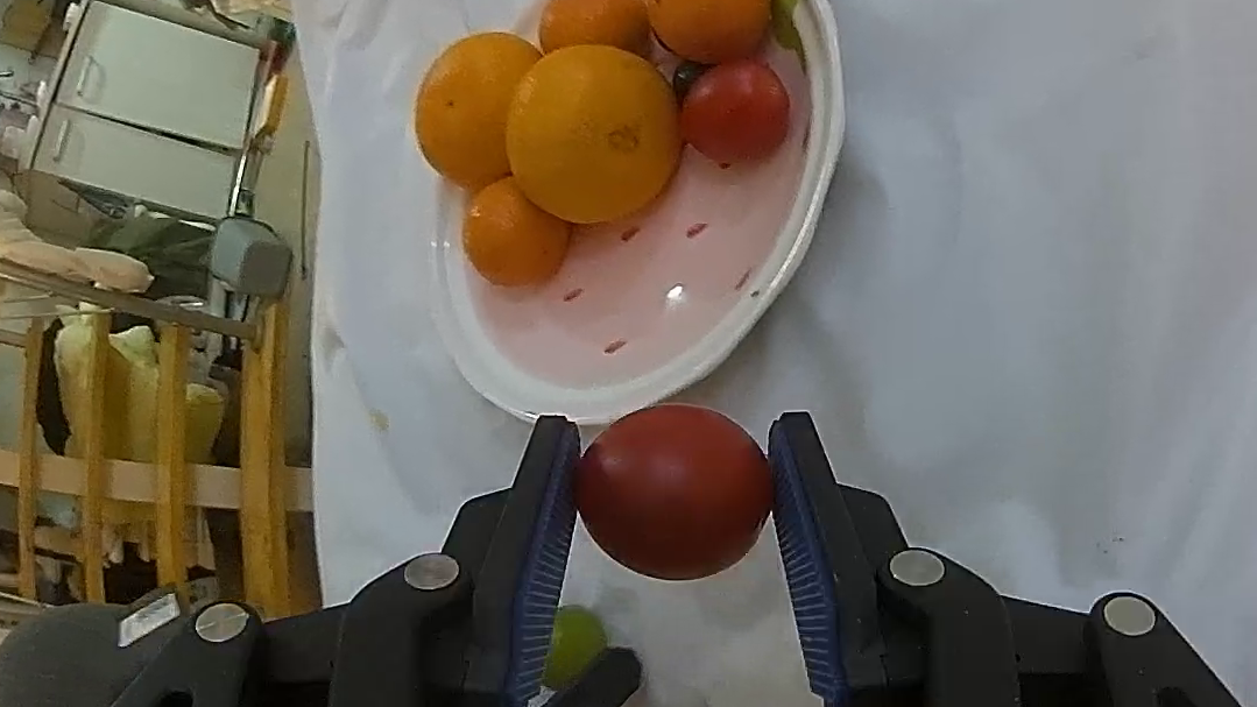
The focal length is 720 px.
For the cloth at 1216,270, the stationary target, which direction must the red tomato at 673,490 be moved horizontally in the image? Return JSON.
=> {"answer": "right"}
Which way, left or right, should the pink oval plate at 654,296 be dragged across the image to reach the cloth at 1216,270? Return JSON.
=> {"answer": "right"}
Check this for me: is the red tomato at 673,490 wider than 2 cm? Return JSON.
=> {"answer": true}
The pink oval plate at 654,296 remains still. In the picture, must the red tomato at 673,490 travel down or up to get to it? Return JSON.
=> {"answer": "up"}
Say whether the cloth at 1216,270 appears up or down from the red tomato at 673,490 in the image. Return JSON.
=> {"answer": "up"}
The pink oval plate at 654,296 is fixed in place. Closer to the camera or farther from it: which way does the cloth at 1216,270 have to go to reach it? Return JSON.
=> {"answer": "farther"}
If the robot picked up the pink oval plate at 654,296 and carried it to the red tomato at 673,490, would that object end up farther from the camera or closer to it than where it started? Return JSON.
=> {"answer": "closer"}
